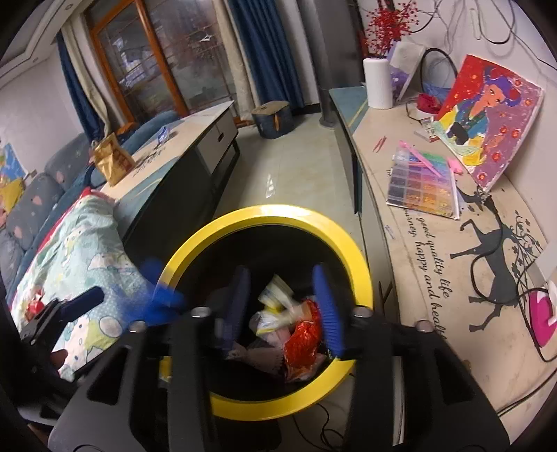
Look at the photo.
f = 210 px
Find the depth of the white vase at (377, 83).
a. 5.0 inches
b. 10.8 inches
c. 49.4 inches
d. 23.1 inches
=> d. 23.1 inches
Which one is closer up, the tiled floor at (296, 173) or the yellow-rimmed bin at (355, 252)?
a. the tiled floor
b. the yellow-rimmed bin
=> b. the yellow-rimmed bin
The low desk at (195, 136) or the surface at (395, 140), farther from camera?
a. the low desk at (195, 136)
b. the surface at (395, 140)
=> a. the low desk at (195, 136)
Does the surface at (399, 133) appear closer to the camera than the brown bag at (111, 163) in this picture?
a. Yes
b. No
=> a. Yes
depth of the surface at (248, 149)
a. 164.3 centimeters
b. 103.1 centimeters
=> a. 164.3 centimeters
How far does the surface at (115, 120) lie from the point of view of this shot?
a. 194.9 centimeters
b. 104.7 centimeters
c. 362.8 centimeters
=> a. 194.9 centimeters
